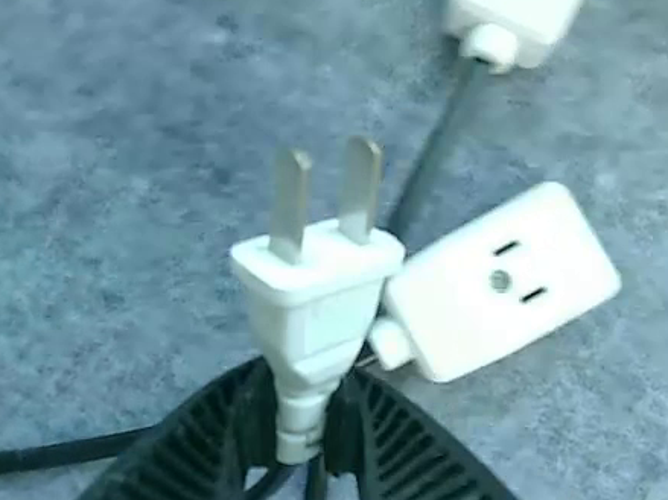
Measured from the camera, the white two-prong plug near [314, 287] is 9.9 centimetres away.
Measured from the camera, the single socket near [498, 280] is 14.9 centimetres away.
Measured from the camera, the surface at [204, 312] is 16.4 centimetres away.
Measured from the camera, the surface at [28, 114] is 16.8 centimetres away.
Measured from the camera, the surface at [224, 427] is 10.7 centimetres away.
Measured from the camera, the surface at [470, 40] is 16.3 centimetres away.
